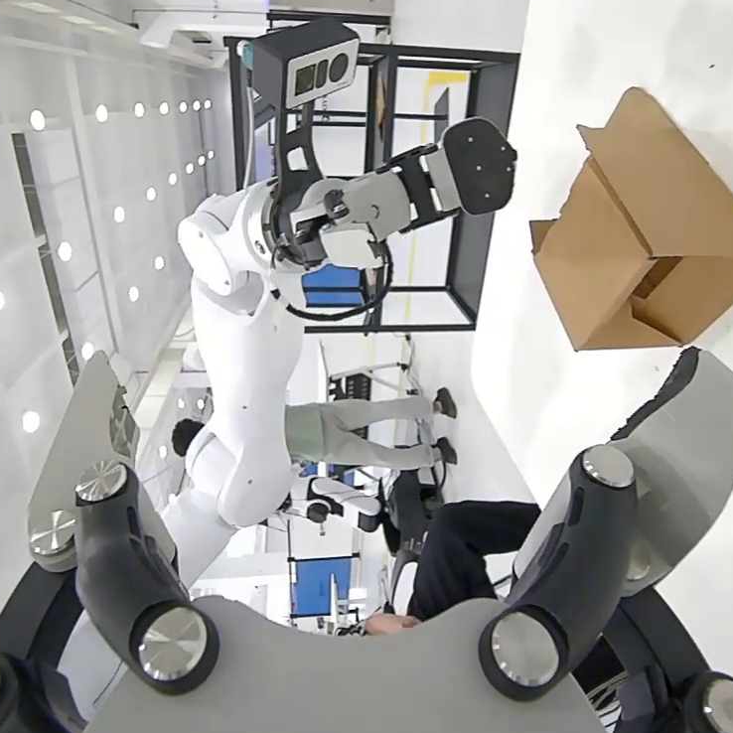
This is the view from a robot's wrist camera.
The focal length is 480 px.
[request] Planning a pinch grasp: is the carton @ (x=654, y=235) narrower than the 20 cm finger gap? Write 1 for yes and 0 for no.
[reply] 1
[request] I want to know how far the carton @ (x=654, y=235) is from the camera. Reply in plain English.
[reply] From the viewpoint of this photo, the carton @ (x=654, y=235) is 8.8 in away.
